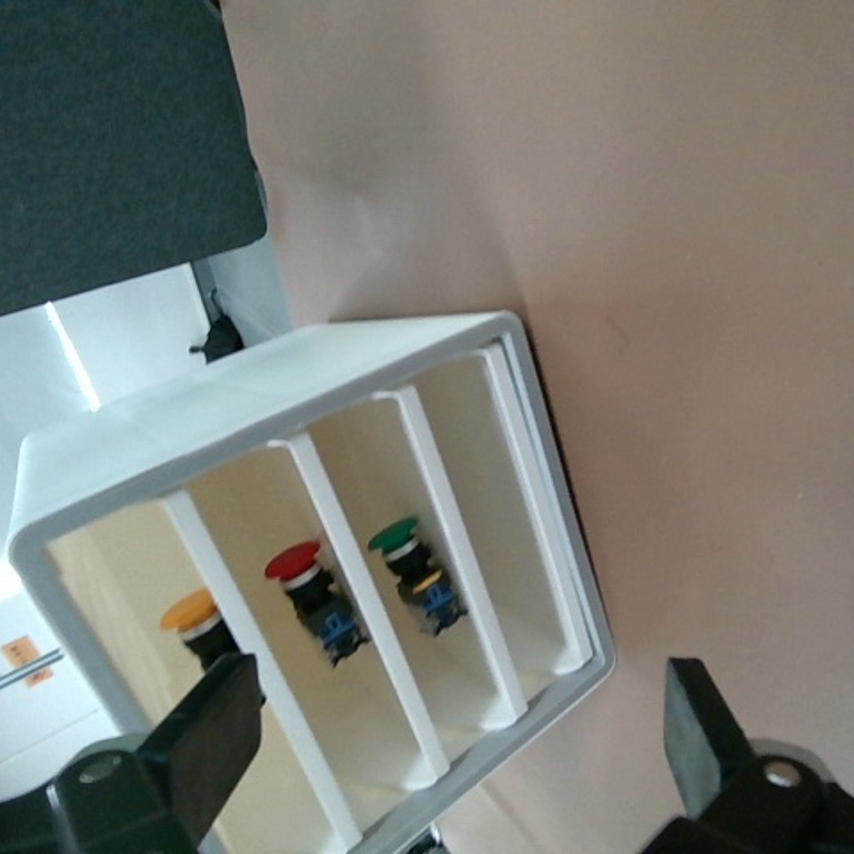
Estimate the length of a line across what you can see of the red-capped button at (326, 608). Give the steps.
True size ≈ 8.0 cm
Endpoints: (286, 550), (356, 650)
Apparent size = sqrt((356 - 286)^2 + (650 - 550)^2) = 122 px
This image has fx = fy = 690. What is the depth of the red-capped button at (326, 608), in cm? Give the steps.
Distance = focal length * true size / apparent size = 690 * 8.0 / 122 = 45.2 cm
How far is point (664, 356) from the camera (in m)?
0.350
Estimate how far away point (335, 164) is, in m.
0.550
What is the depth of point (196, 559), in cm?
33.6
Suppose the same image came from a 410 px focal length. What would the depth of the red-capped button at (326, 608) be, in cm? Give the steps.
Distance = focal length * true size / apparent size = 410 * 8.0 / 122 = 26.9 cm
